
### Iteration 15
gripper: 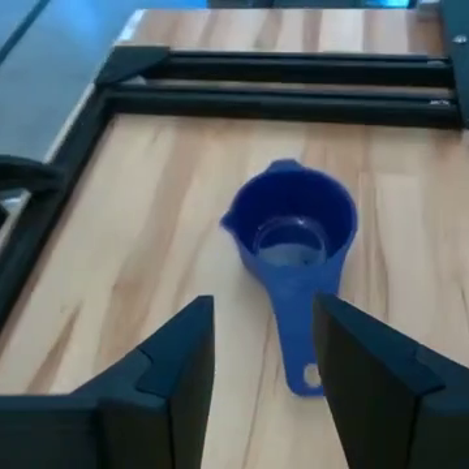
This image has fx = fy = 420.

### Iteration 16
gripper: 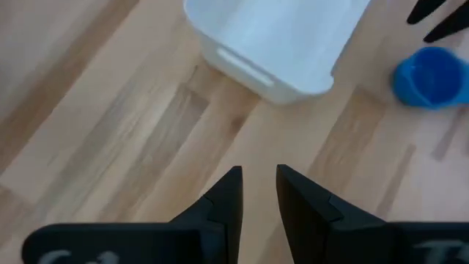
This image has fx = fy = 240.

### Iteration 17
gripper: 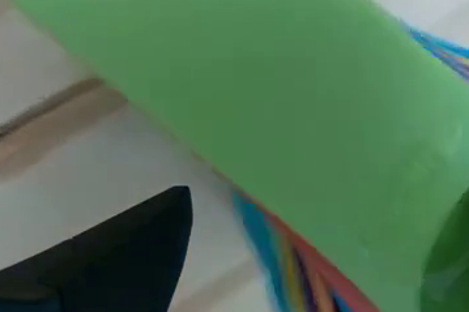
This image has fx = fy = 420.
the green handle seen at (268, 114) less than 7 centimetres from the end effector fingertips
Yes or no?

yes

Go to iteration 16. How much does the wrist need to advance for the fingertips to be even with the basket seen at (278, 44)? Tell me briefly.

About 19 centimetres, forward only.

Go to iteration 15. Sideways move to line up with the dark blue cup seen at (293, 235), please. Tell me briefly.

About 4 centimetres to the right, I think.

